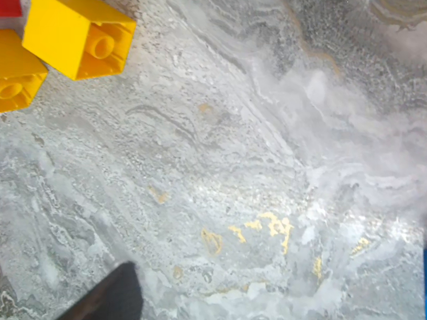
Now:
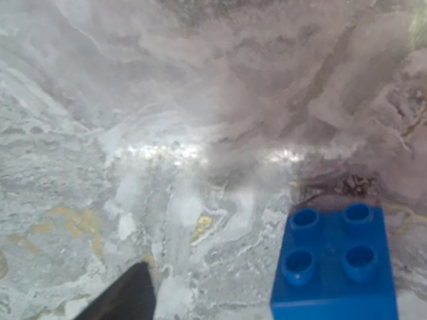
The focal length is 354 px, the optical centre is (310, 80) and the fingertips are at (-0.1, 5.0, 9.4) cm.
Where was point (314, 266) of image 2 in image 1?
out of view
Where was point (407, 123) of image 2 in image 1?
out of view
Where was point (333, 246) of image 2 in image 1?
out of view
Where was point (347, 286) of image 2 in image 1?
out of view
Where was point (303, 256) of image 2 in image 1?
out of view
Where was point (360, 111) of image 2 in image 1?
out of view
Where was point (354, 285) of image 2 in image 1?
out of view
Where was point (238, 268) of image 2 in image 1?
[379, 282]
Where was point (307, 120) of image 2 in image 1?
out of view
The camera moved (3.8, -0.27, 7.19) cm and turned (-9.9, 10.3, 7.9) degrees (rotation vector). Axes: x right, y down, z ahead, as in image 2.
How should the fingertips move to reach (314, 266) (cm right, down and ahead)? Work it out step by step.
Match in image 1: out of view, so can't triangulate
Depth ≈ 9.2 cm
Right of the camera ≈ 0.1 cm
Down from the camera ≈ 4.6 cm
From the fingertips = (right, down, depth) − fingertips = (0.1, 4.6, 9.2) − (-0.1, 5.0, 9.4) = (0.2, -0.4, -0.2) cm
Between the fingers? yes
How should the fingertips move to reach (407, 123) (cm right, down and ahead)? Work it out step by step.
Match in image 1: out of view, so can't triangulate
Depth ≈ 10.4 cm
Right of the camera = (x − centre x) × depth ÷ focal length = (407 − 310) × 10.4 ÷ 354 = 2.8 cm
Down from the camera = (y − centre y) × depth ÷ focal length = (123 − 80) × 10.4 ÷ 354 = 1.3 cm
From the fingertips = (right, down, depth) − fingertips = (2.8, 1.3, 10.4) − (-0.1, 5.0, 9.4) = (2.9, -3.7, 1.0) cm
Between the fingers? no
